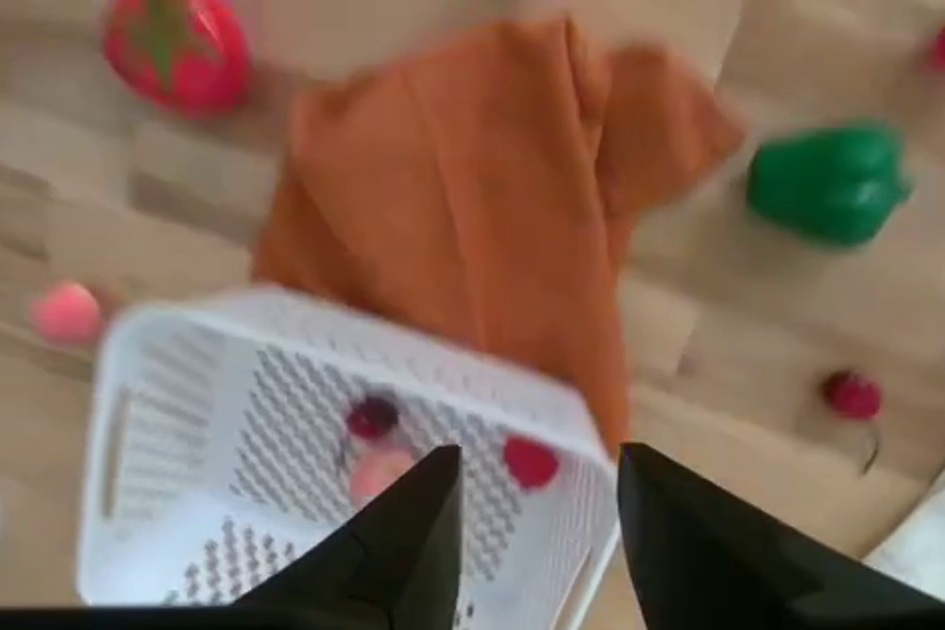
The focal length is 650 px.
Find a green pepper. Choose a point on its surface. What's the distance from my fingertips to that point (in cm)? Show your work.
Where the fingertips would meet: at (549, 470), depth ≈ 10.9 cm
Green pepper: at (828, 182), depth ≈ 23.4 cm
Forward = object depth - fingertip depth = 23.4 - 10.9 = 12.5 cm
Right of the fingertips ≈ 11.4 cm
Down from the fingertips ≈ -8.3 cm
Distance = √(forward² + right² + down²) = √(12.5² + 11.4² + (-8.3)²) = 18.8 cm
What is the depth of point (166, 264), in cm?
31.9
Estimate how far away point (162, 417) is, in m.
0.28
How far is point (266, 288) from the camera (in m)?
0.30
